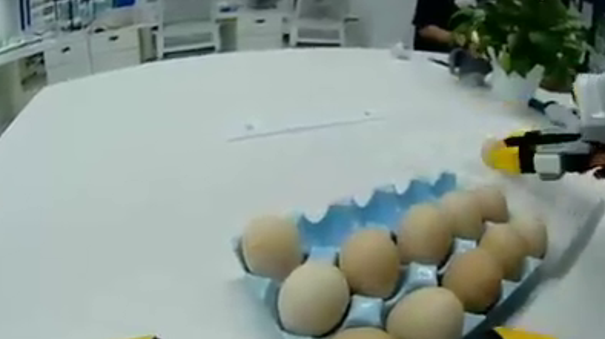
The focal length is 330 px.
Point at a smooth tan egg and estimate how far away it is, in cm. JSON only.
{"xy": [315, 295], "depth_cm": 17.2}
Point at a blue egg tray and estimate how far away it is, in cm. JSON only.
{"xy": [321, 235], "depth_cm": 25.3}
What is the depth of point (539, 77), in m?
0.678
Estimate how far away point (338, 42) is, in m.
2.669
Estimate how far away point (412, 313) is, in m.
0.161
